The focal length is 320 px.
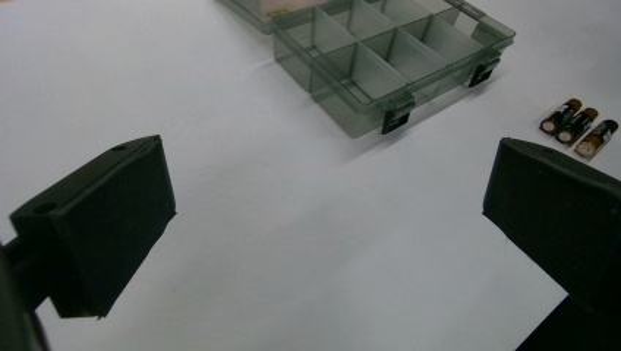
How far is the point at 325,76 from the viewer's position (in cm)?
24.7

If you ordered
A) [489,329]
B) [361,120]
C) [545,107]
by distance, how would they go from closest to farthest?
[489,329] < [361,120] < [545,107]

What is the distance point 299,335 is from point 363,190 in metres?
0.107

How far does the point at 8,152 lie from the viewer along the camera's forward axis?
0.738 feet

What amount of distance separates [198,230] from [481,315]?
0.184 meters

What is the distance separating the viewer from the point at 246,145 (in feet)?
0.819

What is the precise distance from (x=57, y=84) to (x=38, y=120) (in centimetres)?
4.3

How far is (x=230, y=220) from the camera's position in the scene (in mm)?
212

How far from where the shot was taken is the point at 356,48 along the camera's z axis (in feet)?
0.904

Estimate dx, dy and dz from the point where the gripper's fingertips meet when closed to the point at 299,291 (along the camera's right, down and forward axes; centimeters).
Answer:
(-1.1, 7.4, 8.3)

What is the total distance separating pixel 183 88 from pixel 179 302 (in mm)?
182

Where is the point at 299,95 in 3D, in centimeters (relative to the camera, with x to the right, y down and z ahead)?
(-1.0, -7.2, 28.6)

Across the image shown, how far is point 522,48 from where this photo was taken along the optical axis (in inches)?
14.29

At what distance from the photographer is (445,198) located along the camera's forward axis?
0.778 feet

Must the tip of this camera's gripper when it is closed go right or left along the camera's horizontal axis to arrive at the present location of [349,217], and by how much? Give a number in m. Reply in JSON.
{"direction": "right", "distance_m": 0.022}

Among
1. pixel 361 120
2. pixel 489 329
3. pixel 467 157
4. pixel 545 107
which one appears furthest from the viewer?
pixel 545 107

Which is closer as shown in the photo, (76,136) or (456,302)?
(456,302)

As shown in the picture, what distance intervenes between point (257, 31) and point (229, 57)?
5.4cm

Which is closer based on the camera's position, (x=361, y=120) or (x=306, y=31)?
(x=361, y=120)

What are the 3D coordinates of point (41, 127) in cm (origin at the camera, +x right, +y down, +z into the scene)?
(-20.5, -3.7, 24.0)

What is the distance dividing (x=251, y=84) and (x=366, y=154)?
0.125 m

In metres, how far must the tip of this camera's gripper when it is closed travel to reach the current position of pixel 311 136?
0.155

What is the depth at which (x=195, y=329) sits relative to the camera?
17.4 centimetres

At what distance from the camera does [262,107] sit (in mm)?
275

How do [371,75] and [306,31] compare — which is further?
[306,31]

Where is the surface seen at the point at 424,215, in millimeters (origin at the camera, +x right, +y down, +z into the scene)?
(81, 29, 228)

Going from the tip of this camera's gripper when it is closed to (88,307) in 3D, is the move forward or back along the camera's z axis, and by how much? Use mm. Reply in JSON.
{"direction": "back", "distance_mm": 46}
